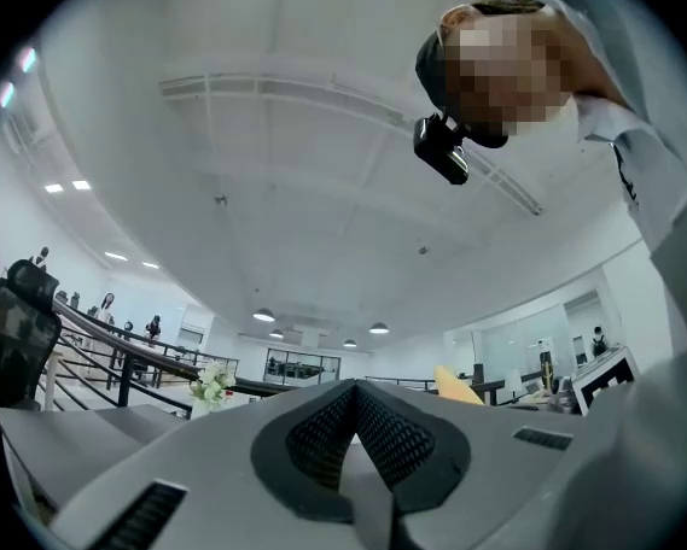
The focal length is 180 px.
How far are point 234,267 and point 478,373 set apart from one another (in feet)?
20.070

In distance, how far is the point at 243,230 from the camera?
3565 mm

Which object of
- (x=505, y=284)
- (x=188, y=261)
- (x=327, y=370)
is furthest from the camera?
(x=327, y=370)

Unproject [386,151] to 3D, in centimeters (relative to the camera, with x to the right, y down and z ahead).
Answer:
(53.4, -161.0, 209.1)

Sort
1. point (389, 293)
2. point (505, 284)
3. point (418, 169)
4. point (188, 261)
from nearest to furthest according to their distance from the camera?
point (418, 169) → point (505, 284) → point (188, 261) → point (389, 293)

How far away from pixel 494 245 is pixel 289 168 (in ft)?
12.799

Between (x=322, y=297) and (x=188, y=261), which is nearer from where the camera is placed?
(x=188, y=261)

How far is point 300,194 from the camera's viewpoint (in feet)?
9.258

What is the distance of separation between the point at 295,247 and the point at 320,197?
4.670 feet

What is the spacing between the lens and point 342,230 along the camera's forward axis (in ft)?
11.145

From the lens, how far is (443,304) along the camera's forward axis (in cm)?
383.9

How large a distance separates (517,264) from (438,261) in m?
1.614

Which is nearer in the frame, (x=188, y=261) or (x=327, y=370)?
(x=188, y=261)

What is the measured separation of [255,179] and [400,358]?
20.005 feet

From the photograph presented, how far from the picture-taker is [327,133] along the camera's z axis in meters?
1.986

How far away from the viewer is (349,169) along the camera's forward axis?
7.872ft

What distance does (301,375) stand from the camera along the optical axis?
5917 mm

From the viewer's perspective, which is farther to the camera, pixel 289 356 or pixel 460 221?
pixel 289 356

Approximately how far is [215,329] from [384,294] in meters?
5.124

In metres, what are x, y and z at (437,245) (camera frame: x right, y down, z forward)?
(1.866, -0.613, 3.360)

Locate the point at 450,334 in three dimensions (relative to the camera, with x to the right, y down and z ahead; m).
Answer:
(2.759, 1.525, 4.091)

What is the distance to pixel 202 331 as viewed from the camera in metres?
4.703

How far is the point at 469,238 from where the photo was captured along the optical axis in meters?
3.000
